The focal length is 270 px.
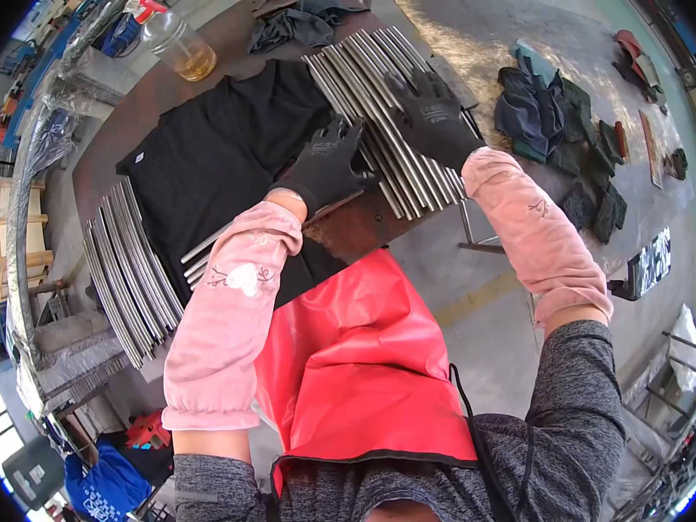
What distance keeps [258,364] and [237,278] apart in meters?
0.310

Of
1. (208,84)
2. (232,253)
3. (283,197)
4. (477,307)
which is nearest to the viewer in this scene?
(232,253)

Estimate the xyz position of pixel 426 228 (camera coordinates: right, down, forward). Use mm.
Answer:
(325, -134, 1075)

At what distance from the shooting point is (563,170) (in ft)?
1.194

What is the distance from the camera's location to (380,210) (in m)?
0.411

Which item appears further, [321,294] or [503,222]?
[321,294]

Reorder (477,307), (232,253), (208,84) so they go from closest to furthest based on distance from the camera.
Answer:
(232,253)
(208,84)
(477,307)

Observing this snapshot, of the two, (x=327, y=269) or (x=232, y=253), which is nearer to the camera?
(x=232, y=253)

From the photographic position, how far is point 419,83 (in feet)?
1.081

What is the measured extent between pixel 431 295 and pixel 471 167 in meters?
0.907

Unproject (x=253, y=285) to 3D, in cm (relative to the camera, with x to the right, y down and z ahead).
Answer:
(-9.3, 2.4, 25.1)

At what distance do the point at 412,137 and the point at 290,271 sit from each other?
0.275 m

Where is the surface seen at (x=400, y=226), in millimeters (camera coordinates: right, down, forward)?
(81, -54, 412)

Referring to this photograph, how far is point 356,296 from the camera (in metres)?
0.521

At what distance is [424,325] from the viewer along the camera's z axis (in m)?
0.461

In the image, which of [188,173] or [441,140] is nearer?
[441,140]

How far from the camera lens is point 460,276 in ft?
3.584

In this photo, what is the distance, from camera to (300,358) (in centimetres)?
51.7

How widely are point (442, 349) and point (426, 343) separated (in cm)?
5.6

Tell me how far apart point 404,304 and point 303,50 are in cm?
51.5

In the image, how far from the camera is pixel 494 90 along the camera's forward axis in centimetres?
36.8

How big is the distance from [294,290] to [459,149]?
329mm

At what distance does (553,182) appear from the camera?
37.7cm
